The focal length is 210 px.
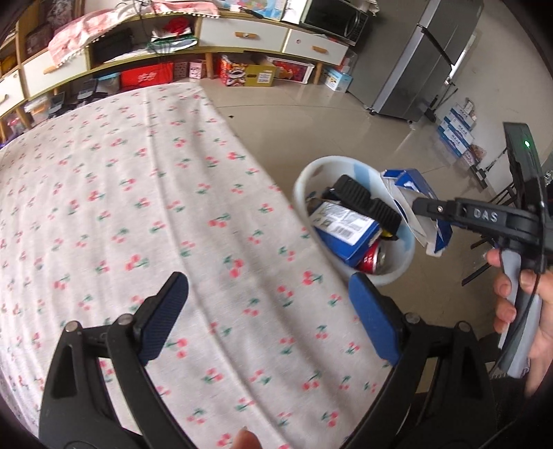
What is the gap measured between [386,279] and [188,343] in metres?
0.20

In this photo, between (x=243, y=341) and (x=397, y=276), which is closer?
(x=243, y=341)

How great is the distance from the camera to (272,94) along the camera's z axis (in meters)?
1.00

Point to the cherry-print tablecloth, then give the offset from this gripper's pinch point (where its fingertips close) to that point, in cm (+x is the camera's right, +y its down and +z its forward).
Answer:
(138,207), offset (-11.3, -4.4, 3.2)

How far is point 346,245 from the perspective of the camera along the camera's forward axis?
20.6 centimetres

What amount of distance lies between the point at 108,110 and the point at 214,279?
0.945ft

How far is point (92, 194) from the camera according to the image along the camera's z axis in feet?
0.51

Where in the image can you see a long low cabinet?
(241, 31)

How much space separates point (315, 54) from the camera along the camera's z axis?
101.0 centimetres

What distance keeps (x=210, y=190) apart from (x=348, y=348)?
18.8 cm

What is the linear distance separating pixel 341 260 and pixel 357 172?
16.4cm

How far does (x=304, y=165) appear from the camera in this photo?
73.8cm

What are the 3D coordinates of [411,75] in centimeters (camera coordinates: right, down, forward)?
(98.8, -97.0, 95.4)

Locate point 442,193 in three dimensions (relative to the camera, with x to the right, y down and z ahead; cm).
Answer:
(111.3, -15.0, 100.9)

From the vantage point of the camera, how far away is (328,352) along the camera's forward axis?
0.459ft

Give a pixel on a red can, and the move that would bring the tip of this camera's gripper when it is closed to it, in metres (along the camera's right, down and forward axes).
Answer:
(373,259), offset (0.117, 0.012, 0.080)

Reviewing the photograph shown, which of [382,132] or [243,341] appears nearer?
[243,341]

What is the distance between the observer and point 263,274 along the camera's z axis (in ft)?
0.54

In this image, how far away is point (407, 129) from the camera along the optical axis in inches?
56.06

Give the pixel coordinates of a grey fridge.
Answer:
[425,55]

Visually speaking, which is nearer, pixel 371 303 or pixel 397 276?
pixel 371 303
